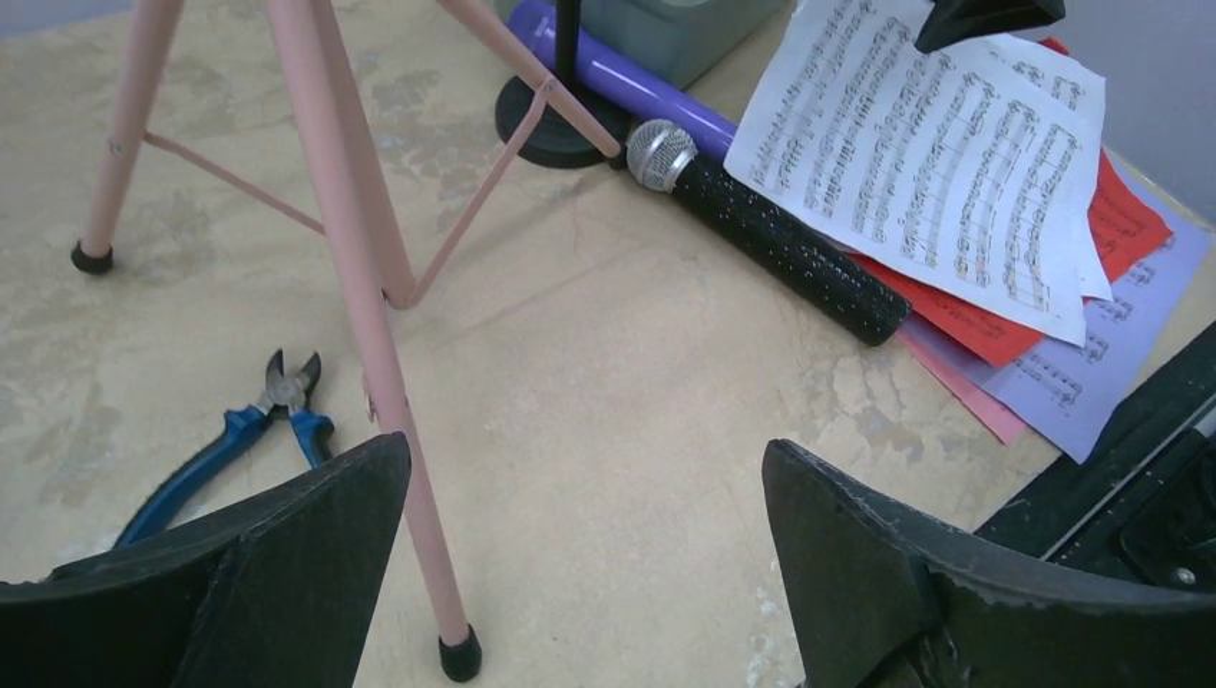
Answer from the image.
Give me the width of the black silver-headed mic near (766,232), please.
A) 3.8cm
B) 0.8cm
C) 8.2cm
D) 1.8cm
A

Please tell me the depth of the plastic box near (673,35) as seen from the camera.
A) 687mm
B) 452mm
B

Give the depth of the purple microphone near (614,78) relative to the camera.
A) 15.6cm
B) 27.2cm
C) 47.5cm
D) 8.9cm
C

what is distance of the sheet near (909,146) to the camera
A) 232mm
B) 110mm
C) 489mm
C

